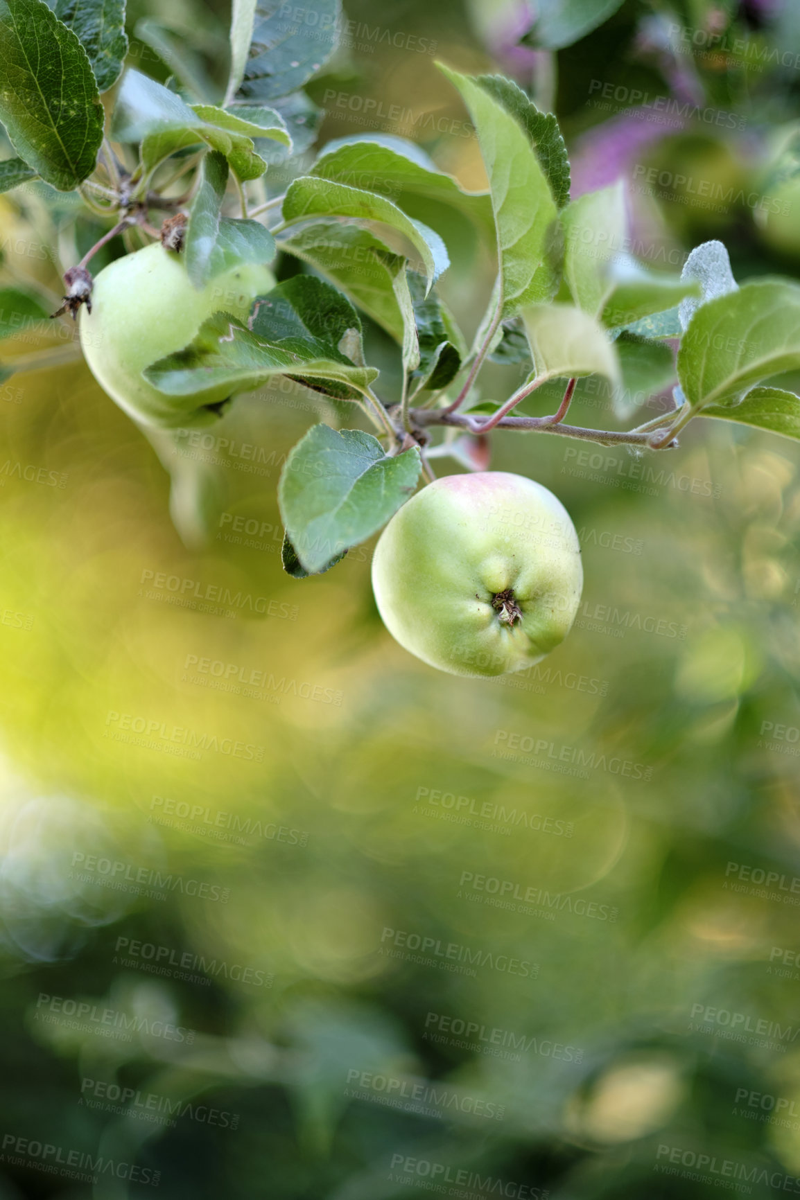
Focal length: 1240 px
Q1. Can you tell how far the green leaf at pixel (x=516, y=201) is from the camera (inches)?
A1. 14.3 inches

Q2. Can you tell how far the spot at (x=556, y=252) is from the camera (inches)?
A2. 14.7 inches

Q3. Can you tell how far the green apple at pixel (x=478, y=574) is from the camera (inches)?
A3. 15.5 inches

